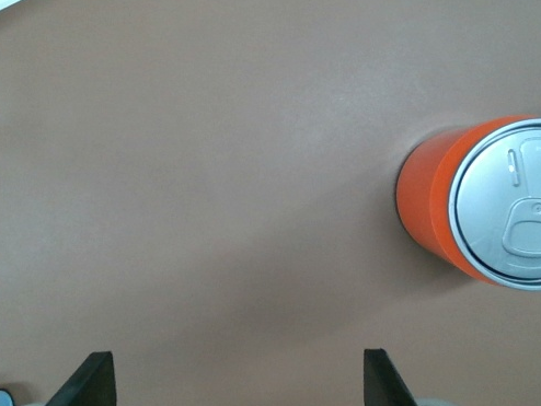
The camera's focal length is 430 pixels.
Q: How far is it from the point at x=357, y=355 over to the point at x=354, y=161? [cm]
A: 29.1 cm.
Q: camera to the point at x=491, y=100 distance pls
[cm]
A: 58.6 cm.
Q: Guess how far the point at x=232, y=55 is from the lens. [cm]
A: 61.3 cm.
